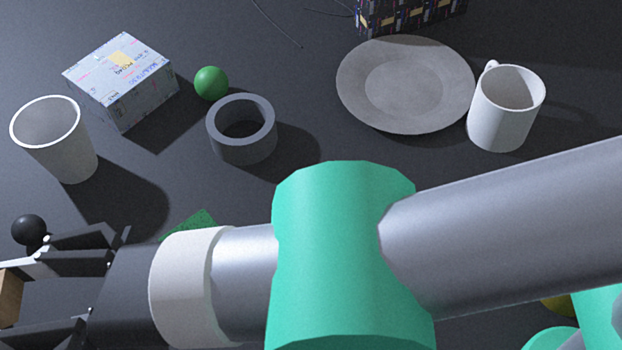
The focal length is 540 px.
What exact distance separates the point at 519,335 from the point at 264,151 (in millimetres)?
414

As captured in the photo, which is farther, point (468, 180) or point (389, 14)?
point (389, 14)

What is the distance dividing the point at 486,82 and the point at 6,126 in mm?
745

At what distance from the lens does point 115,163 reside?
801mm

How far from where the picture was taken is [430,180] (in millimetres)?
762

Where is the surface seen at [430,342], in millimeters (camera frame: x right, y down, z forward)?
(58, 82, 262)

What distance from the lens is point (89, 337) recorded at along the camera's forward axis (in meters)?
0.333

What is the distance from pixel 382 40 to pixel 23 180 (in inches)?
23.83

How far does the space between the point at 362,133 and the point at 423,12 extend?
0.263 m

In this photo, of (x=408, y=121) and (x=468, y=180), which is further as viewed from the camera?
(x=408, y=121)

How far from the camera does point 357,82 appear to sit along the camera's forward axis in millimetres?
865

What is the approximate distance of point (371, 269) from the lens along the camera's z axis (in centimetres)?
26.3

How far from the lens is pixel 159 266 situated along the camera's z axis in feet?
1.028

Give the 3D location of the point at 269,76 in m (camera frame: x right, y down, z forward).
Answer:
(-0.069, -0.165, 0.893)

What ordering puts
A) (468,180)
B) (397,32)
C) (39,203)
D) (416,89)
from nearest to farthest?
(468,180)
(39,203)
(416,89)
(397,32)

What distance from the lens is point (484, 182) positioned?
0.891 feet

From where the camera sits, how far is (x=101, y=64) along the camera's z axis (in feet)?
2.719
